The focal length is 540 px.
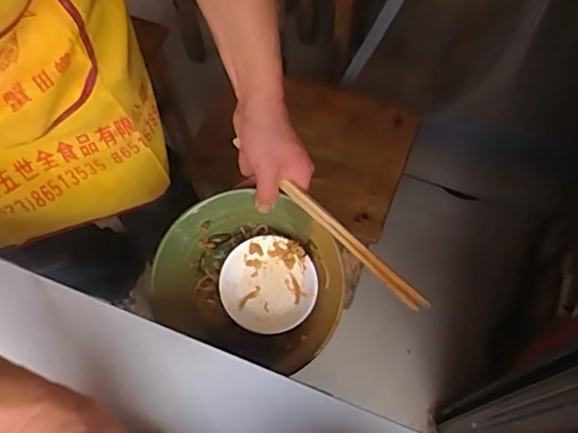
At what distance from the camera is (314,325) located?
1.773 ft

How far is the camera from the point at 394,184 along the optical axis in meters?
0.792

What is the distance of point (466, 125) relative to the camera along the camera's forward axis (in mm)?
1032

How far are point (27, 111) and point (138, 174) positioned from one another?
0.175 metres

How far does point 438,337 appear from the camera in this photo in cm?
108.9

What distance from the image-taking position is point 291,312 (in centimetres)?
55.8

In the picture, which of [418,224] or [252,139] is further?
[418,224]

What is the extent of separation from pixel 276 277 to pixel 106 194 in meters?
0.264

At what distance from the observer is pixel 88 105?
1.952ft

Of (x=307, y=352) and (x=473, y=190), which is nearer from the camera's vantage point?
(x=307, y=352)

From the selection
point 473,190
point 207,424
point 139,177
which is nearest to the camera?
point 207,424

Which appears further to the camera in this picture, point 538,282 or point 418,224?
point 418,224

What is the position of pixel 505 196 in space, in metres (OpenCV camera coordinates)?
(0.452, -0.042, 1.129)

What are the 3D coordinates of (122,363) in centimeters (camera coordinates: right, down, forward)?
(-14.4, 12.6, 46.6)

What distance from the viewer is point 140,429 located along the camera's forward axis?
17.48 inches

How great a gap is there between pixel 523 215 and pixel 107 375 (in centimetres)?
89.9

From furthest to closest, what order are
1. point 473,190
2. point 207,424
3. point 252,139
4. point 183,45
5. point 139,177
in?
point 183,45
point 473,190
point 139,177
point 252,139
point 207,424

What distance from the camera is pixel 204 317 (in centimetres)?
56.7

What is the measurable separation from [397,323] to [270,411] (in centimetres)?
71.2

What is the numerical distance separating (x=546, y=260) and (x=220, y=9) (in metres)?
0.817

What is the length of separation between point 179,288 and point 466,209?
0.813m

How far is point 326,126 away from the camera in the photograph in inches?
33.36

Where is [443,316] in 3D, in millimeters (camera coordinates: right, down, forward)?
(319, 206, 1116)
